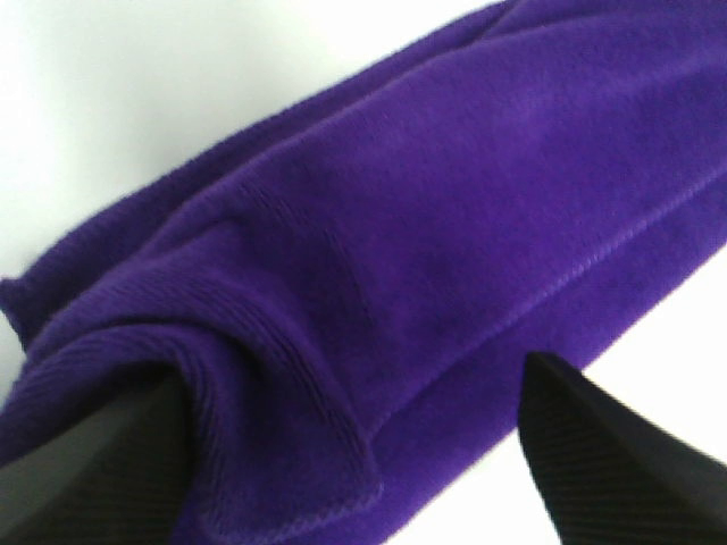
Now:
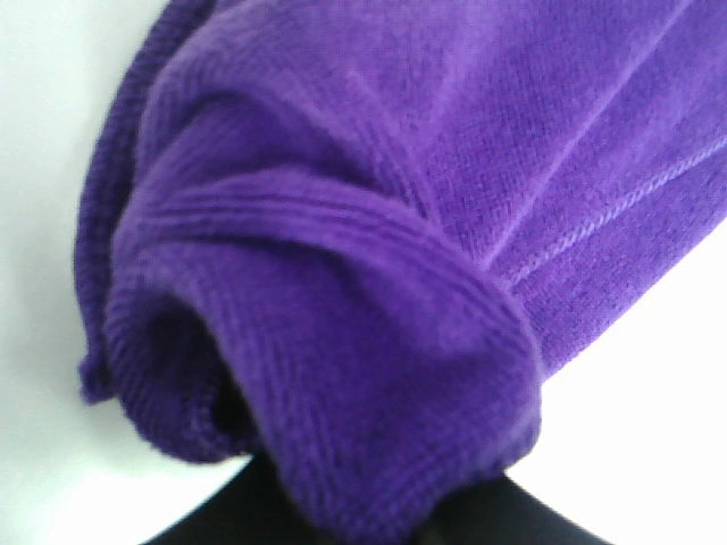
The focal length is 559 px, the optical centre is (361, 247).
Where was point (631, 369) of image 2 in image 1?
[640, 393]
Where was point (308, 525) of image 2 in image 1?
on the gripper
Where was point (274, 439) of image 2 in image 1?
on the gripper
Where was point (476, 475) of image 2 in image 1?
on the gripper
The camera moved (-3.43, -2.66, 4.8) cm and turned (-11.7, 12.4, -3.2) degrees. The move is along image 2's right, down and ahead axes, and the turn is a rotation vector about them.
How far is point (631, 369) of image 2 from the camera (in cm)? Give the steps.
Match in image 1: (640, 393)
Lens distortion: small
Without the rotation = (640, 393) rotated by (11.7, -12.4, 3.2) degrees = (491, 279)
Shift in x = 491 - 631 = -140 px
Pixels from centre = 491 - 361 = 130 px
Depth = (focal length * move right - pixels from centre * move ahead) / shift = (559 * (-3.43) - 130 * 4.8) / (-140) = (-1917.37 - 624) / (-140) = -2541.37 / (-140) = 18.2 cm
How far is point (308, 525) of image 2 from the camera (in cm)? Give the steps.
Match in image 1: it moves with the camera, so can't triangulate
Estimated depth: about 6.2 cm
